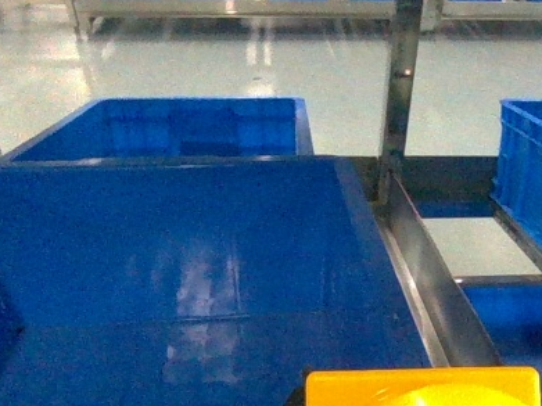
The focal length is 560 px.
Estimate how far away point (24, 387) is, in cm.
49.1
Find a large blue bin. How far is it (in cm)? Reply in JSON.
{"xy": [111, 126], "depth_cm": 90.2}
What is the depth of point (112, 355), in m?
0.527
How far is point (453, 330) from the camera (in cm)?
61.3
